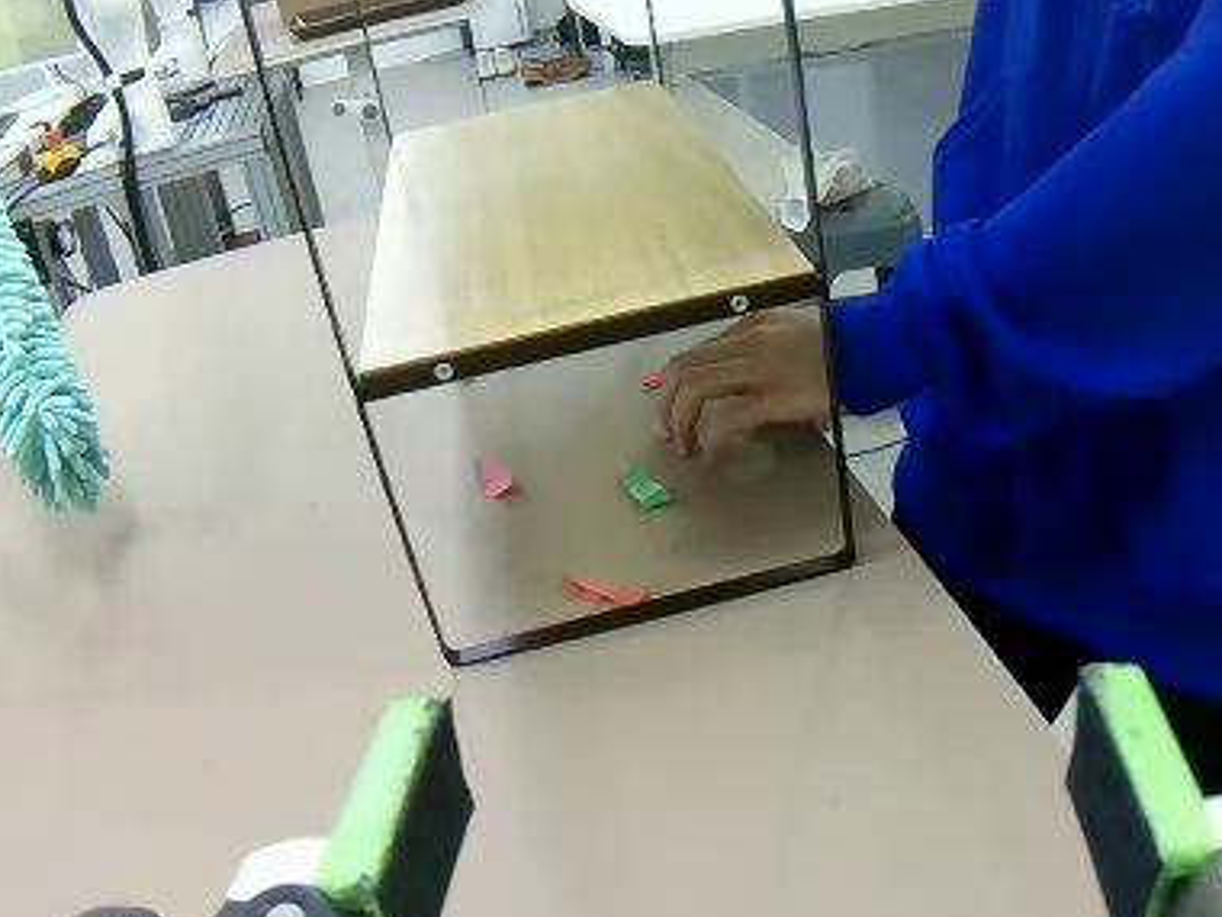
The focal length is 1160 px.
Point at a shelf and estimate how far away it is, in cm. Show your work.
Location: (541, 220)
Endpoints: (372, 271), (745, 182)
Size in the image = √((745 - 372)² + (271 - 182)²) = 383 px
Physical size ≈ 19.9 cm
Distance = focal length × physical size / size in the image = 1160 × 19.9 / 383 = 60.3 cm
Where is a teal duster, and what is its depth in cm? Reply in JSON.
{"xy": [4, 333], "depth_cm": 64.7}
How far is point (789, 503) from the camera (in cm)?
62.5
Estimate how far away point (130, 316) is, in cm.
103.0
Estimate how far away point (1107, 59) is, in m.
0.52
